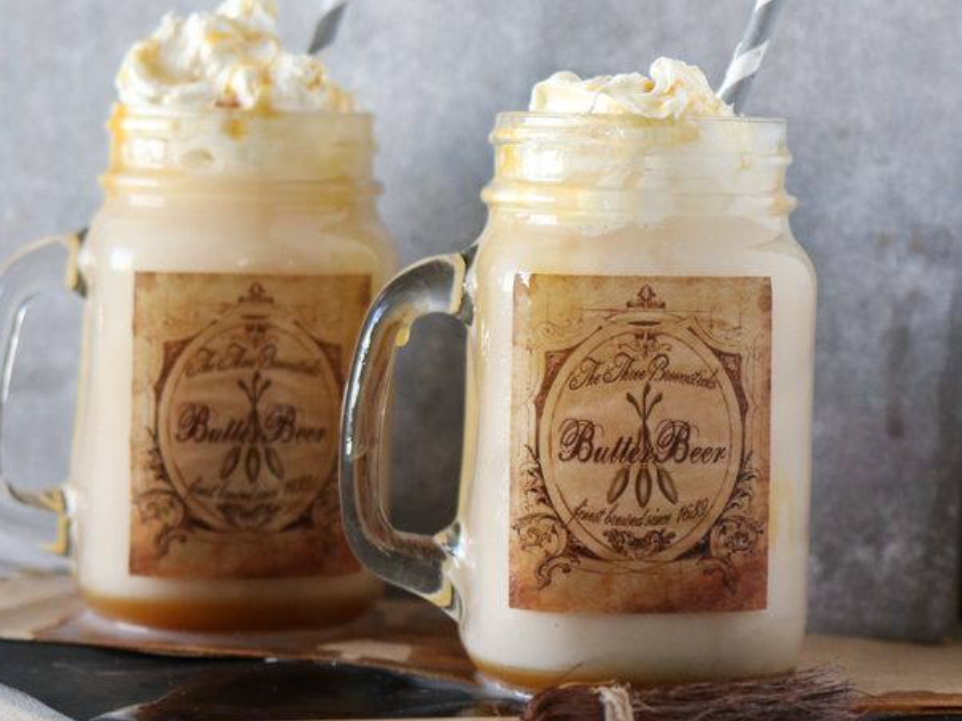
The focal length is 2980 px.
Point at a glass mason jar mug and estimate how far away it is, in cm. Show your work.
Pixel: (612, 405)
Edge pixels: (589, 677), (641, 123)
Apparent span = sqrt((641 - 589)**2 + (677 - 123)**2) = 556 px
Physical span ~ 12.5 cm
Distance from the camera = focal length * physical span / apparent span = 2980 * 12.5 / 556 = 67.0 cm
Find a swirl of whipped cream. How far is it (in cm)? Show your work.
Pixel: (226, 64)
Edge pixels: (124, 59), (349, 93)
Apparent span = sqrt((349 - 124)**2 + (93 - 59)**2) = 228 px
Physical span ~ 5.7 cm
Distance from the camera = focal length * physical span / apparent span = 2980 * 5.7 / 228 = 74.5 cm
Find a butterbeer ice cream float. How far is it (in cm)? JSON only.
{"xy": [207, 327], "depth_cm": 73.5}
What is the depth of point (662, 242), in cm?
66.9
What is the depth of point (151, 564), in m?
0.74
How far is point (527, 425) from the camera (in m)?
0.67
